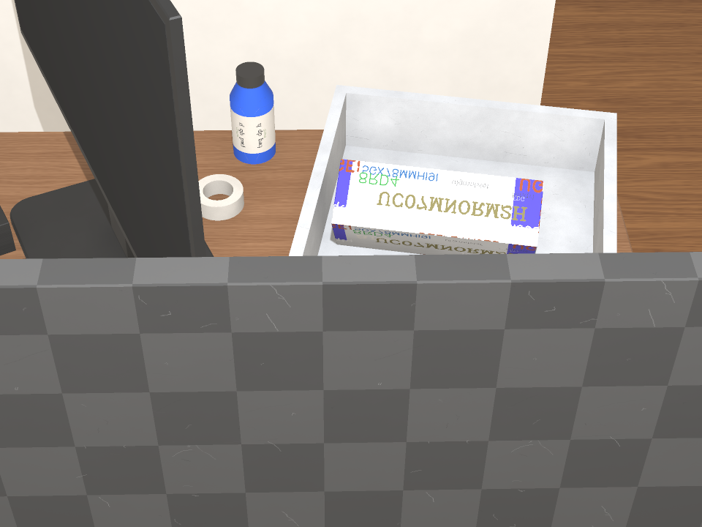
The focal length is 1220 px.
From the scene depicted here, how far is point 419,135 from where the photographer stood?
132.9 centimetres

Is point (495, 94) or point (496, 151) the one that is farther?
point (495, 94)

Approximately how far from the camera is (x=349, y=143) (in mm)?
1351

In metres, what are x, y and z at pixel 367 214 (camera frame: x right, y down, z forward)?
(0.016, -0.048, 1.174)

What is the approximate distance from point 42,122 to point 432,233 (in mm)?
861

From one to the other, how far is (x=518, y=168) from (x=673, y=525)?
2.114 ft

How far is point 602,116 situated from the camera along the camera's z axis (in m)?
1.279

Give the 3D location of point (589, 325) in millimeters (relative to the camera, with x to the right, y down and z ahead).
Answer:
(120, 31, 613)

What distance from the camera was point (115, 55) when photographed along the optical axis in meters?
0.903

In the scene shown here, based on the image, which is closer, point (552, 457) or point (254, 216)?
point (552, 457)

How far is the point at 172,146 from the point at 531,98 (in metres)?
1.071

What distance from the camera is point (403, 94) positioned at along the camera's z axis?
1.304 meters

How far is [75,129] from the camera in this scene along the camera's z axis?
1.201 m

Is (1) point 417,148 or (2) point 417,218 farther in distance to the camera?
(1) point 417,148

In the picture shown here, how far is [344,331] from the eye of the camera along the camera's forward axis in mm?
611

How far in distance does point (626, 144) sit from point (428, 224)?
1.521m

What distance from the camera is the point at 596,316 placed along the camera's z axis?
0.608m
